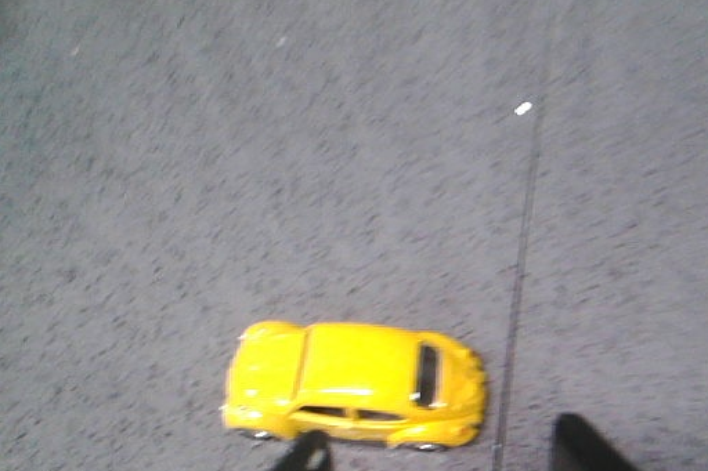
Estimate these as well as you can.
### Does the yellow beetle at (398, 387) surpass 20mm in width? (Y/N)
Y.

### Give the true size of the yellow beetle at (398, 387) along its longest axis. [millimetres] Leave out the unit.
106

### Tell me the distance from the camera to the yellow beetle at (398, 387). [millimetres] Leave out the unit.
257

